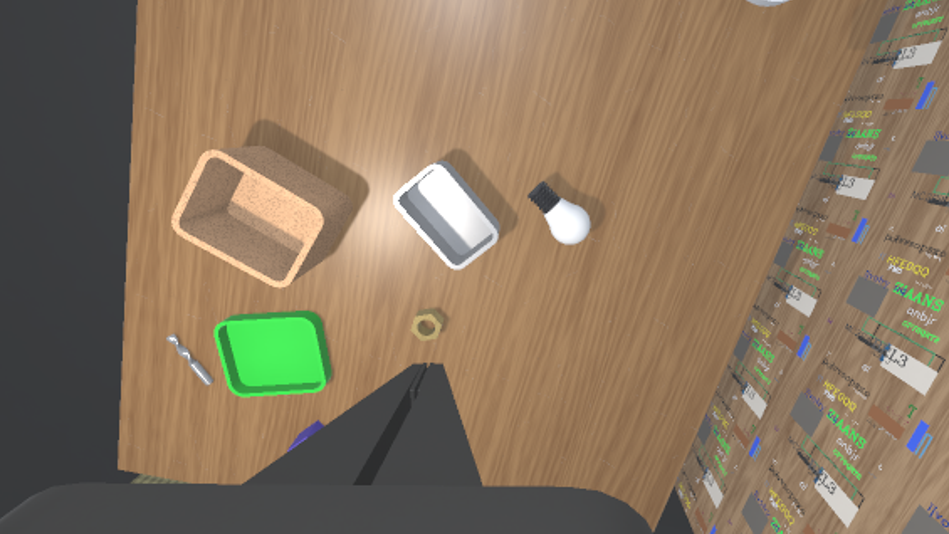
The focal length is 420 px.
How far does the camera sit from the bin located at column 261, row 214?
Its depth is about 45.9 centimetres.
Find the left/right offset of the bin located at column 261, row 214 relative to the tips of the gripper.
Maybe 27.0 centimetres to the left.
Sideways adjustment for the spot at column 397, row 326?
13.4 centimetres to the left.
